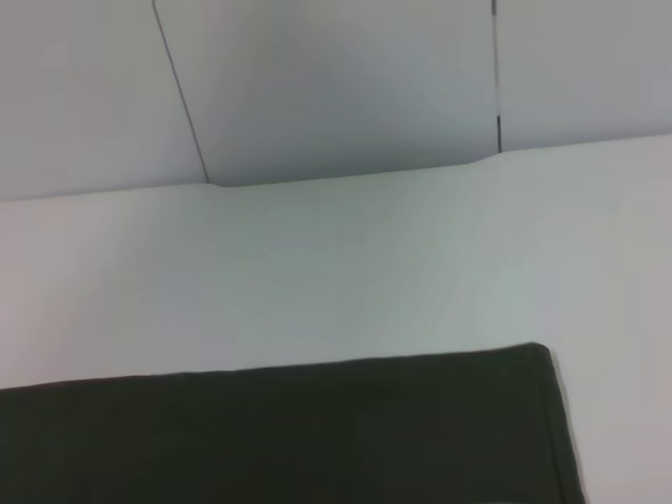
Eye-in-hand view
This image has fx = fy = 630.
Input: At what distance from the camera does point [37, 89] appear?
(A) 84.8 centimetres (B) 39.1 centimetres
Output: A
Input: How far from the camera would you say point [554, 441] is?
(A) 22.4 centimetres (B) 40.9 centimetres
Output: B
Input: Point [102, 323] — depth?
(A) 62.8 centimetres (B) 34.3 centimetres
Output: A
